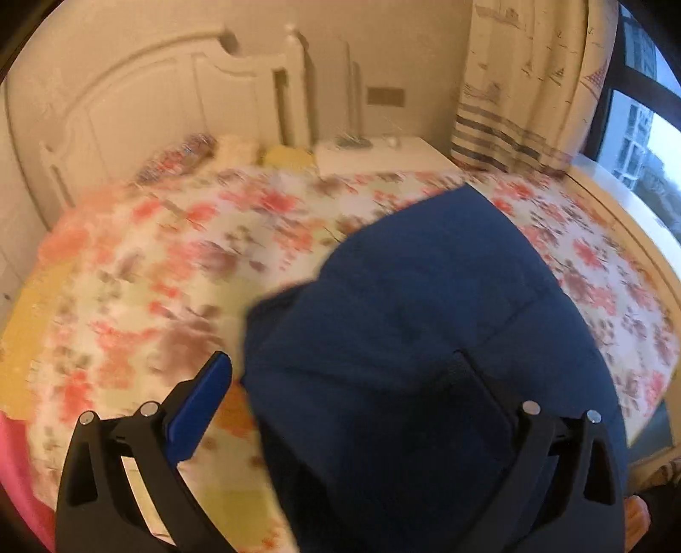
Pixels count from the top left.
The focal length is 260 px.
What is the distance between the camera and the point at (359, 138), in m? Leave out the unit.
Answer: 1.054
How far away from the viewer does the point at (201, 413) sit, in m? Leave out the unit.
Answer: 0.077
Does the point at (513, 160) appear closer to the camera than the point at (484, 178) in this picture?
Answer: no
